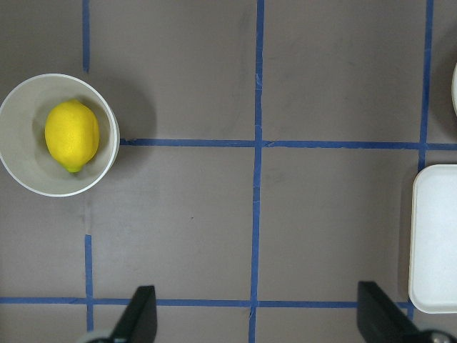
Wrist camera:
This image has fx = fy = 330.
1. What is the remaining forward travel for the fingers to reach the lemon at x=72, y=133?
26.9 cm.
2. on the wrist cam picture how far up or down is the lemon at x=72, y=133 from where the fingers aim
Up 7.9 cm.
3. Relative to the gripper, is the lemon at x=72, y=133 on the left? (yes/no)
Yes.
